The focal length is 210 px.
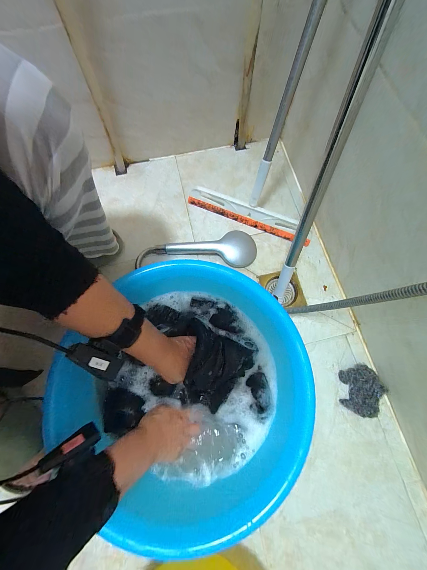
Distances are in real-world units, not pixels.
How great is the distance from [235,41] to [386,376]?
773 mm

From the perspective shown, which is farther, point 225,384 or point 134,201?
point 134,201

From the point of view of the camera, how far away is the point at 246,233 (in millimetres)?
557

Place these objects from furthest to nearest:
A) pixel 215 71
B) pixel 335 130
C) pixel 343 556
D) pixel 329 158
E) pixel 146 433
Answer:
pixel 215 71
pixel 343 556
pixel 146 433
pixel 329 158
pixel 335 130

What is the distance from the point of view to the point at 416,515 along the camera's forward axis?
407 mm

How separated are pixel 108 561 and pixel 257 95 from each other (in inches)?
39.27

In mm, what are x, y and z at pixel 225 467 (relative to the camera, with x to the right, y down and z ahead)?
(21, 312, 360)

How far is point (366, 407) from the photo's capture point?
1.442 feet

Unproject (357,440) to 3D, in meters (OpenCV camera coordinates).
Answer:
(0.299, 0.322, 0.436)

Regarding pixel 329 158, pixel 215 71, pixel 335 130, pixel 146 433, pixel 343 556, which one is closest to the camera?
pixel 335 130

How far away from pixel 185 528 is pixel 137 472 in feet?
0.369

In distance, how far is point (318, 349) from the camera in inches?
19.05

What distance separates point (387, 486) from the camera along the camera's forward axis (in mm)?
417

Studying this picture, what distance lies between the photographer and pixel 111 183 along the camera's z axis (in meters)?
0.598

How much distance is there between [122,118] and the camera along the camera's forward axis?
1.627 ft

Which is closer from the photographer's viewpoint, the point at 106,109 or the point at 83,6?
the point at 83,6

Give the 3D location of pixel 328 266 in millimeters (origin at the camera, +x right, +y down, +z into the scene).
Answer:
(298, -48, 544)

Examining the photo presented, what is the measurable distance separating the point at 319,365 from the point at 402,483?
0.262 meters

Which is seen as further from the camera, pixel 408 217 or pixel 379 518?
pixel 379 518

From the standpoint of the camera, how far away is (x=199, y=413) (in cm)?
40.0

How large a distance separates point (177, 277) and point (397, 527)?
638 millimetres

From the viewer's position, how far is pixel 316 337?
493 millimetres

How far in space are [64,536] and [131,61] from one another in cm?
69.1
